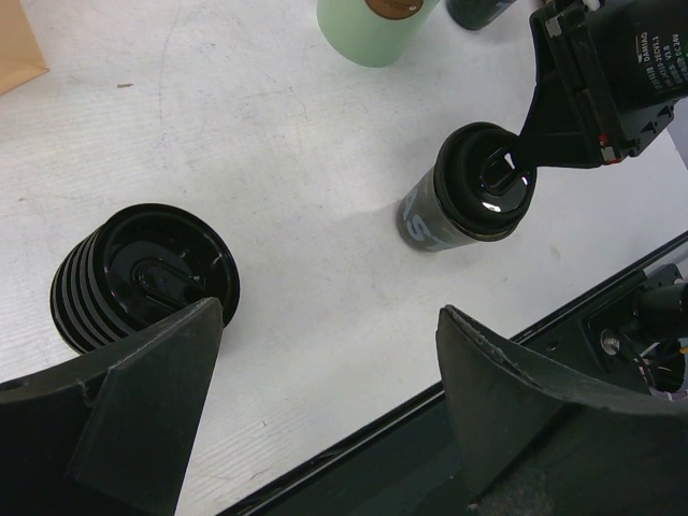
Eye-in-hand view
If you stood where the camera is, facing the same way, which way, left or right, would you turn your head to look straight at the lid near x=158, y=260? left
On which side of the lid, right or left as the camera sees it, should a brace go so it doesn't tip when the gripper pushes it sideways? left
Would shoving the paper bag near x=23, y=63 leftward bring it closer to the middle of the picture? no
